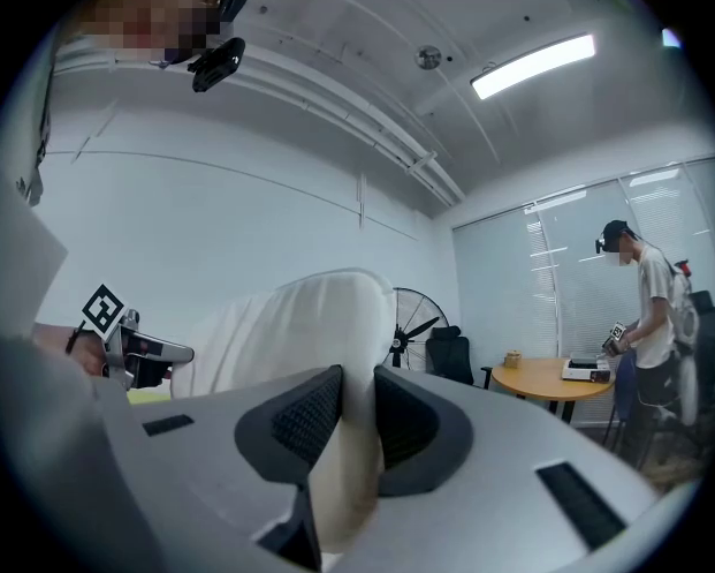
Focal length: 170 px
| nearer item, the point at x=517, y=236 vs the point at x=205, y=226 | the point at x=205, y=226 |
| lens-to-point at x=401, y=284 distance | 1.77 m |
| range the point at x=205, y=226 to the point at x=365, y=179 | 1.59 m |
| range to the point at x=365, y=179 | 1.74 m |
| the point at x=493, y=296 z-depth | 1.73 m |
| line length the point at x=366, y=243 to the point at x=517, y=236 | 1.74 m |
| point-to-point distance the point at x=401, y=284–the point at x=493, y=296 | 1.15 m |
| measured depth of the point at x=366, y=243 | 1.58 m |
